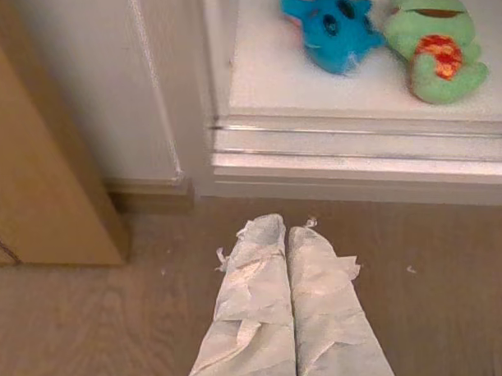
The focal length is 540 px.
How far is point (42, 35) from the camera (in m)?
0.543
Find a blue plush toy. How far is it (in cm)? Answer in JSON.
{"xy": [340, 37], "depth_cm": 76.5}
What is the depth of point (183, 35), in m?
0.551
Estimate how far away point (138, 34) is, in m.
0.546
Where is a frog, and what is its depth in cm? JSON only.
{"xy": [428, 29], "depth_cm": 76.0}
